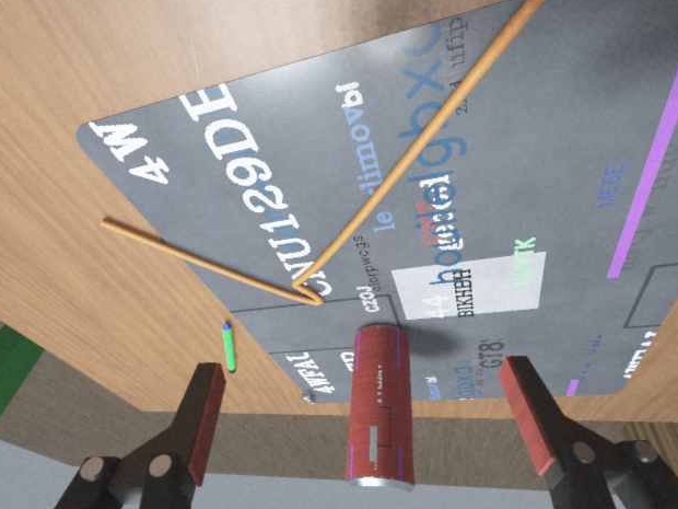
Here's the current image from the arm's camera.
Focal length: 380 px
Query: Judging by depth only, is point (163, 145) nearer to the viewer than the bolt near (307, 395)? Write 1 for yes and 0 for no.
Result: 1
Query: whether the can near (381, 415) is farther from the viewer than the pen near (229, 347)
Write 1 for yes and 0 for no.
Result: 0
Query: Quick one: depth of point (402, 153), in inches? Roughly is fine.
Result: approx. 9 in
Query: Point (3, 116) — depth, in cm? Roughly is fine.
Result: approx. 22 cm
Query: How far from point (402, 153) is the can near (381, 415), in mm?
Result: approx. 201 mm
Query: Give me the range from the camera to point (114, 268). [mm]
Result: approx. 328 mm
